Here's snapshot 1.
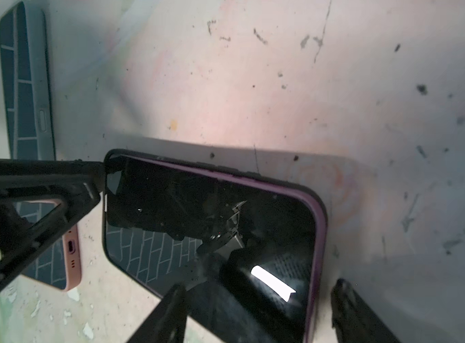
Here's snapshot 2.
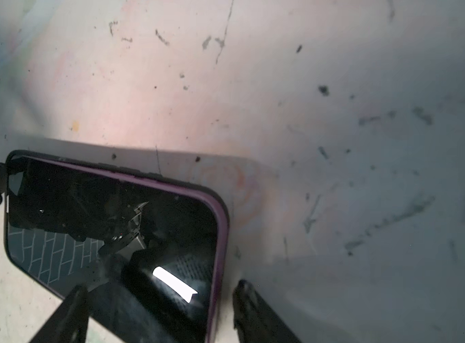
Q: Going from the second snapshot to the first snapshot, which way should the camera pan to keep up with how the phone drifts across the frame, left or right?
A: Right
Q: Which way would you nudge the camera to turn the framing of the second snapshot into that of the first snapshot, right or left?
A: Left
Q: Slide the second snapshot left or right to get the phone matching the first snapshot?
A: Right
